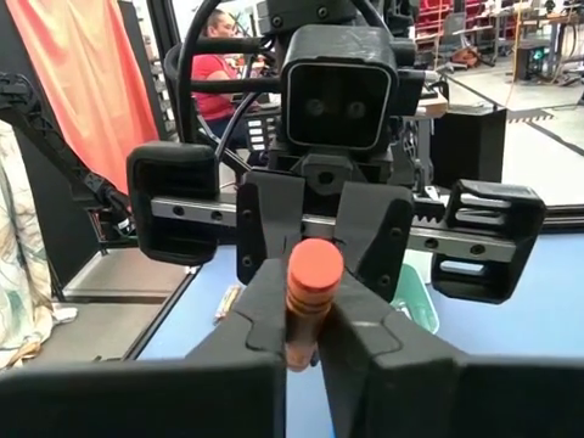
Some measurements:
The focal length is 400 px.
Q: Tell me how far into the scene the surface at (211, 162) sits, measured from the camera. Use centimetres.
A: Roughly 18.4 cm.
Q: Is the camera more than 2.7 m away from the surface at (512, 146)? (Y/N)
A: Y
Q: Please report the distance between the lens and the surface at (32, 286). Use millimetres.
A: 1958 mm.
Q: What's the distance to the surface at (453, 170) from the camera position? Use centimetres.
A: Its depth is about 269.3 cm.
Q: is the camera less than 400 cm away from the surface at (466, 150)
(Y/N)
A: Y
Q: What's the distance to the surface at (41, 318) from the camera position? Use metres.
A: 1.979 m from the camera.
